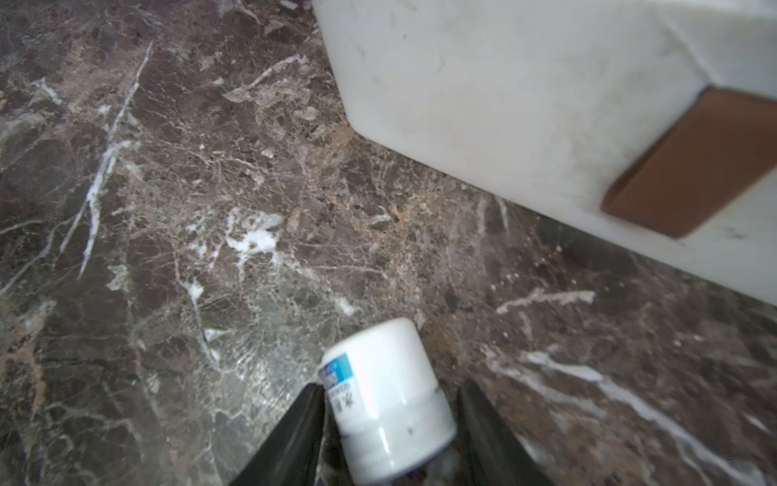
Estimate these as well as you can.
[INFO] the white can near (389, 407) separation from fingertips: 22 mm
